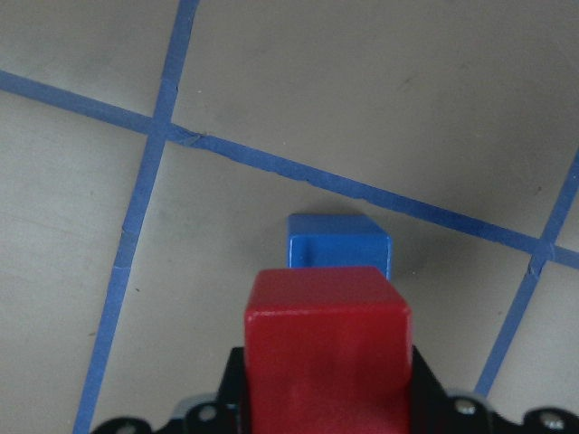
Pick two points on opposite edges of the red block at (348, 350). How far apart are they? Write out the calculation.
True span ≈ 5.0 cm
Endpoints: (245, 350), (411, 350)
Span in the image = 411 − 245 = 166 px
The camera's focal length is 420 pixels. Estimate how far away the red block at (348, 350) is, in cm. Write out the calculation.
Distance = focal length × true span ÷ span in the image = 420 × 5.0 ÷ 166 = 12.7 cm
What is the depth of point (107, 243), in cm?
24.4
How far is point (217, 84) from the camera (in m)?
0.23
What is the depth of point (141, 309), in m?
0.25
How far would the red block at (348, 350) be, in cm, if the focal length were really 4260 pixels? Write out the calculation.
Distance = focal length × true span ÷ span in the image = 4260 × 5.0 ÷ 166 = 128.3 cm
